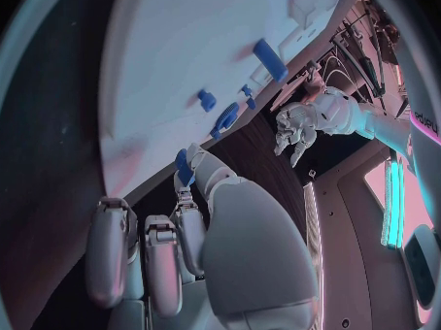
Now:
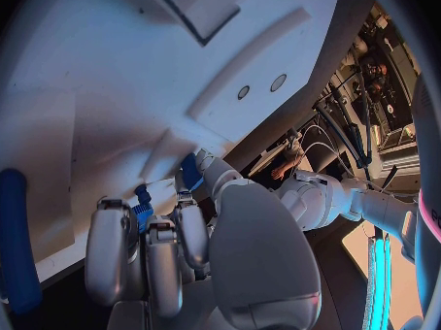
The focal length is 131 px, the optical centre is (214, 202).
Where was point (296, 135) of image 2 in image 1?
[316, 66]
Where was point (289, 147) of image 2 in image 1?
[310, 78]
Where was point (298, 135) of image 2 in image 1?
[318, 66]
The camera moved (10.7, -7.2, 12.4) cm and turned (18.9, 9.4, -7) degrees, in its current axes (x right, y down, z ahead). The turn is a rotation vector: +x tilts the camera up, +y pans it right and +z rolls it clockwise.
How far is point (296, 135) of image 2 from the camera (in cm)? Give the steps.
In image 1: (316, 66)
Lens distortion: too large to triangulate
Estimated depth ≈ 104.3 cm
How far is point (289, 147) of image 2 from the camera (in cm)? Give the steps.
In image 1: (310, 78)
Lens distortion: too large to triangulate
Estimated depth ≈ 131.1 cm
